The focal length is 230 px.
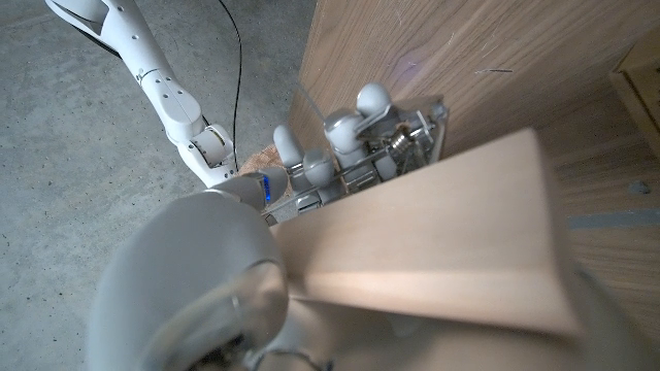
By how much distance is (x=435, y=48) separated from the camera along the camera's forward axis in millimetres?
299

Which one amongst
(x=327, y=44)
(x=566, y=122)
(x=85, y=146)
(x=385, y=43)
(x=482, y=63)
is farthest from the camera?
(x=85, y=146)

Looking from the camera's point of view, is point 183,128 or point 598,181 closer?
point 598,181

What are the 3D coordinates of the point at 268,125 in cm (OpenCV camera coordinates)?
(-20.0, -21.7, 81.5)

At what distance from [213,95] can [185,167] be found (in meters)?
0.251

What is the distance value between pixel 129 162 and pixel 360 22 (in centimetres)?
71.6

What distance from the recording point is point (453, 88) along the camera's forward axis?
30.8 centimetres

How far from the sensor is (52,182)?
0.609m

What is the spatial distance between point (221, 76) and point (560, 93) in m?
0.874

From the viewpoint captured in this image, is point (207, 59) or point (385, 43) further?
point (207, 59)

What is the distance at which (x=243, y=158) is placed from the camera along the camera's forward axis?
0.768m

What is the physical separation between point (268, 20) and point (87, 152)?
727mm

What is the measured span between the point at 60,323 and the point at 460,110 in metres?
0.958

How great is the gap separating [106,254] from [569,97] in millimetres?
941

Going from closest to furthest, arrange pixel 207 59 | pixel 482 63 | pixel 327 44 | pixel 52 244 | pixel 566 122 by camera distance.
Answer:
pixel 566 122
pixel 482 63
pixel 327 44
pixel 52 244
pixel 207 59

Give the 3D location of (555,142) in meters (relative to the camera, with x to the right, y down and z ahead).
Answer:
(0.256, -0.050, 0.255)

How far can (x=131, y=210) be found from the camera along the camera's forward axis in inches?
25.48

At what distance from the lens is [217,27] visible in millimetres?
834

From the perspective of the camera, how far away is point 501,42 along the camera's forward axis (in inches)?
9.61

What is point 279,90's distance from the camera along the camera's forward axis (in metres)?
0.852

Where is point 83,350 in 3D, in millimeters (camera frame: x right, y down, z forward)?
(-595, 360, 565)

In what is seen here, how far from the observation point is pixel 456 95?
0.311 metres

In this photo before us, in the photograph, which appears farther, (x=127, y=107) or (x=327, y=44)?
(x=127, y=107)
